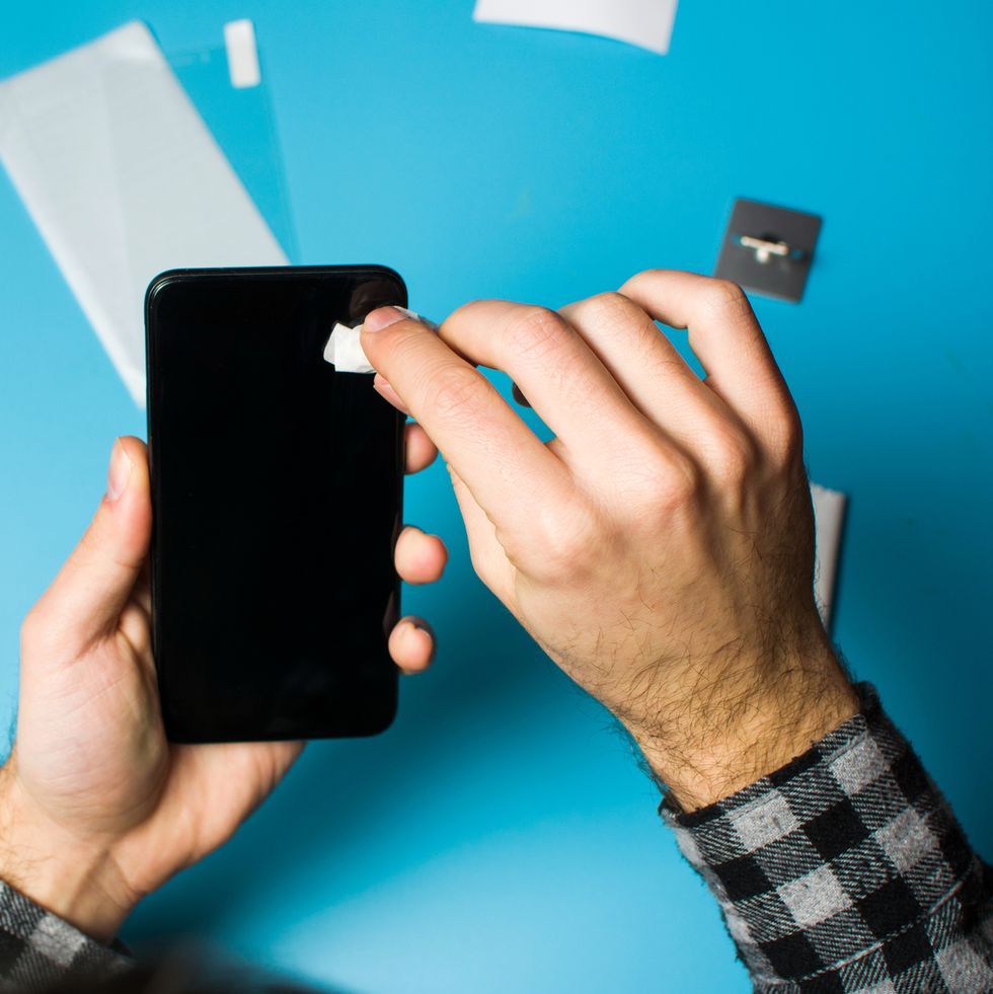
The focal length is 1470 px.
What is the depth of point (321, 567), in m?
0.456
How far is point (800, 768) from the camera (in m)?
0.399
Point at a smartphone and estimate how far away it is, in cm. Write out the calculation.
Pixel: (271, 505)
Edges: (258, 270), (283, 736)
Size in the image = sqrt((283 - 258)**2 + (736 - 270)**2) = 467 px
True size ~ 14.2 cm
Depth = focal length * true size / size in the image = 1470 * 14.2 / 467 = 44.7 cm
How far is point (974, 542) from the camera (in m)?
0.578
